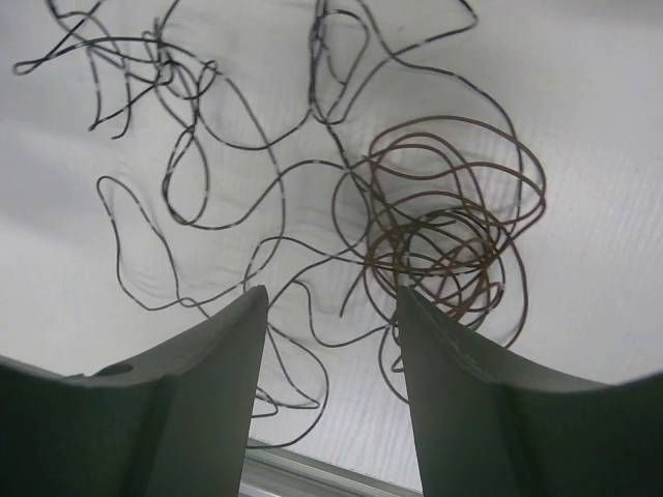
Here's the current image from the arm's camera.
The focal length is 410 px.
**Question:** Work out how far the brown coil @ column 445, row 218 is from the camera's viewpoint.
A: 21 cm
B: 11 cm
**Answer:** A

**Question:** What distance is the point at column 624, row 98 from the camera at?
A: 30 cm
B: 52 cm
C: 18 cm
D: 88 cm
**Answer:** C

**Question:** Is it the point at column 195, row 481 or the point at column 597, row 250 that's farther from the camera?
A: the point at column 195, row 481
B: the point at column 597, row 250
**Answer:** B

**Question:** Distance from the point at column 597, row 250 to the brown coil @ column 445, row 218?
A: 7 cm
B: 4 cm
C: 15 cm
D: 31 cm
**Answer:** A

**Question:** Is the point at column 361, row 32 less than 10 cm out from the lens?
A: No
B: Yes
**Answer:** A

